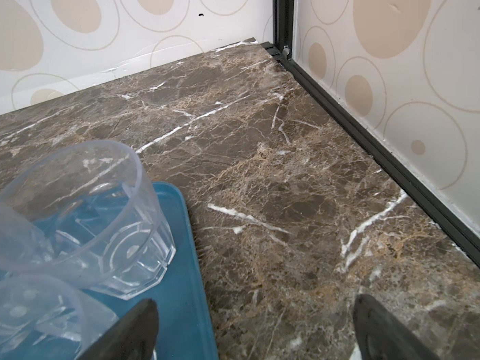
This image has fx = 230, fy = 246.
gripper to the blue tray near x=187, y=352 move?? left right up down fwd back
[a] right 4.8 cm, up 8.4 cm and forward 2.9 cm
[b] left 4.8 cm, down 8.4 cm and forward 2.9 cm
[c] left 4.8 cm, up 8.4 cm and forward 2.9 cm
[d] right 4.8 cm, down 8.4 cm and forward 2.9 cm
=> b
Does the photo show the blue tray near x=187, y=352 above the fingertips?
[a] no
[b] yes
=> a
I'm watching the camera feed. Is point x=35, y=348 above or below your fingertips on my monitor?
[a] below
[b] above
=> a
